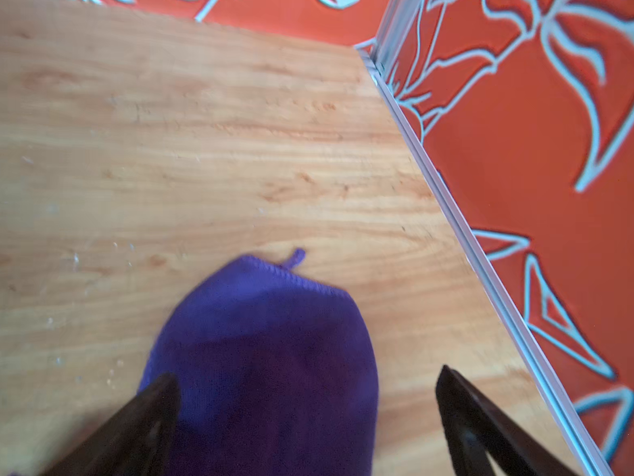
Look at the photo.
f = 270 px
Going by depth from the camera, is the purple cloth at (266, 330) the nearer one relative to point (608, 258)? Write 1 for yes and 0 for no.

1

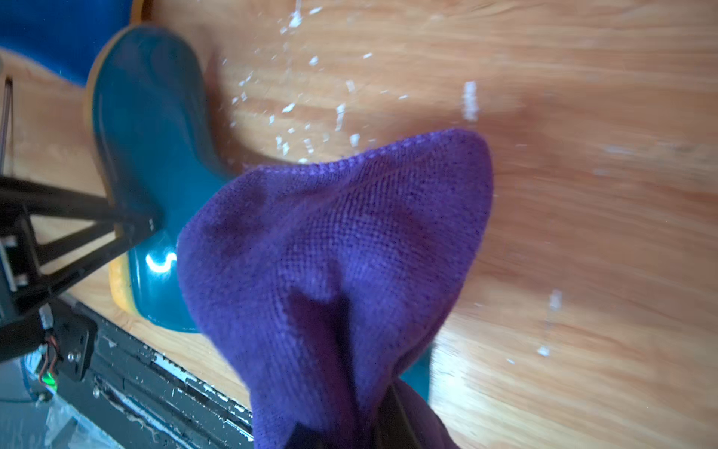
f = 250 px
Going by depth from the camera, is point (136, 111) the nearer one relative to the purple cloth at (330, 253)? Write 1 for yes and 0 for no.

0

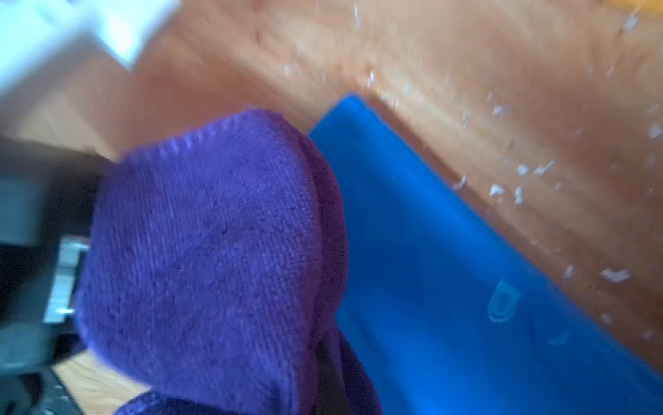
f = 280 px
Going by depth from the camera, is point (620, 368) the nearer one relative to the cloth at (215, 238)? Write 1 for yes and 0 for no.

0

